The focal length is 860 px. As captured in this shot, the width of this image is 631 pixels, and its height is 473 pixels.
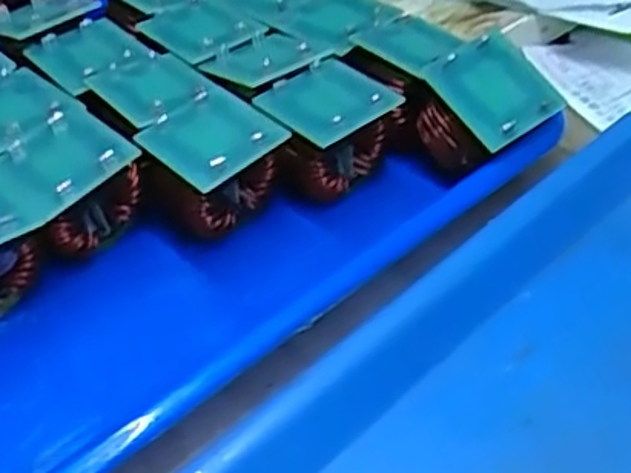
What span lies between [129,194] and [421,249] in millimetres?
124

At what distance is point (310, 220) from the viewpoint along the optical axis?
1.222 ft

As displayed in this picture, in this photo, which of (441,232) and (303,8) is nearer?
(441,232)

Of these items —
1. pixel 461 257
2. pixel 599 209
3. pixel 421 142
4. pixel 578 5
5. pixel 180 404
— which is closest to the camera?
pixel 180 404

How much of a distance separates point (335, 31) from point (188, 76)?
0.236 feet

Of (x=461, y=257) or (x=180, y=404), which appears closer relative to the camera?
(x=180, y=404)

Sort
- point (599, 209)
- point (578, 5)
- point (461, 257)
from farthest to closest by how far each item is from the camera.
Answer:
point (578, 5) > point (599, 209) > point (461, 257)

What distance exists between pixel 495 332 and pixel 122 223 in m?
0.16

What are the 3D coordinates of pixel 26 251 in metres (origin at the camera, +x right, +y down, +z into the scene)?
(-0.110, 0.006, 0.328)

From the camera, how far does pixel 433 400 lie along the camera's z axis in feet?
0.94

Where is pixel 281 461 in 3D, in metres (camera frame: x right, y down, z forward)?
(-0.010, 0.069, 0.265)

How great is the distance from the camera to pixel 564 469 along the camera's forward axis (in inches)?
10.72

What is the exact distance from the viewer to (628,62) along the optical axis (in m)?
0.46

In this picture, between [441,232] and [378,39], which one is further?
[378,39]

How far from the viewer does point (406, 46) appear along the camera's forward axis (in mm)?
403

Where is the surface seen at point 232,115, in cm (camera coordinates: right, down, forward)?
(-3.4, -5.0, 35.4)

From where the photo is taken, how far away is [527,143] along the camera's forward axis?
14.20 inches

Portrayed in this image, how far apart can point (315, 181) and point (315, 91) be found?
3.9cm

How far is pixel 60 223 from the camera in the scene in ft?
1.09

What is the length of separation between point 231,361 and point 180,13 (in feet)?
0.69

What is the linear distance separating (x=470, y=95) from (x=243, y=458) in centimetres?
18.4

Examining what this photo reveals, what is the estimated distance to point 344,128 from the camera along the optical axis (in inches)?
13.62

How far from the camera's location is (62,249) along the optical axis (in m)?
0.34
